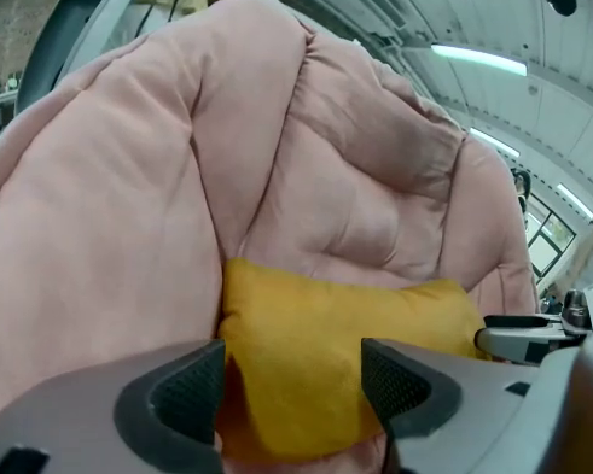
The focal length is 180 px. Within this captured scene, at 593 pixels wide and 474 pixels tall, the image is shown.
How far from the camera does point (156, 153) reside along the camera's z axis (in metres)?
0.08

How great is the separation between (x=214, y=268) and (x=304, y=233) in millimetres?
127

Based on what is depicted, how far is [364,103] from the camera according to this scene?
21.7 centimetres

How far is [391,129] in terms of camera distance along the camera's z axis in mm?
233

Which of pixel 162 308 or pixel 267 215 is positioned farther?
pixel 267 215

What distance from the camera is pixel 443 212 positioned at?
0.30 m

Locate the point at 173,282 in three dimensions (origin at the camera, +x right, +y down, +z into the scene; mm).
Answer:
(-66, 24, 85)

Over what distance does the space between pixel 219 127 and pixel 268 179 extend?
94mm

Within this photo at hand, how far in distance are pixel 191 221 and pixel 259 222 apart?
11.5cm

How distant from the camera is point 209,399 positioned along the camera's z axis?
0.06 meters

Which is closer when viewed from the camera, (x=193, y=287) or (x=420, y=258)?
(x=193, y=287)

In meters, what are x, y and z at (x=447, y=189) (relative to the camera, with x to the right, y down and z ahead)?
(0.297, -0.097, 0.296)

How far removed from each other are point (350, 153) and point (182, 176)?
0.750 feet

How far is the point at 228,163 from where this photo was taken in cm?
15.0

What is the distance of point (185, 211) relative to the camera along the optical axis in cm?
9.9

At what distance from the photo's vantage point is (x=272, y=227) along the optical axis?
21.7 centimetres

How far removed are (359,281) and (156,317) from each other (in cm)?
26.7

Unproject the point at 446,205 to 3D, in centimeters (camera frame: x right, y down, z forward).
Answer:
(29.7, -6.7, 30.2)

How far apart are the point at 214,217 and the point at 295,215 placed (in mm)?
99

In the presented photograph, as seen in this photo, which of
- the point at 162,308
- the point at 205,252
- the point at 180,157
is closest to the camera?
the point at 162,308

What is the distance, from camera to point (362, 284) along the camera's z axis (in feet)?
0.90

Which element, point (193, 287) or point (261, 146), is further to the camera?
point (261, 146)

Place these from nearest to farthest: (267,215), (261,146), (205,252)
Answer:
1. (205,252)
2. (261,146)
3. (267,215)
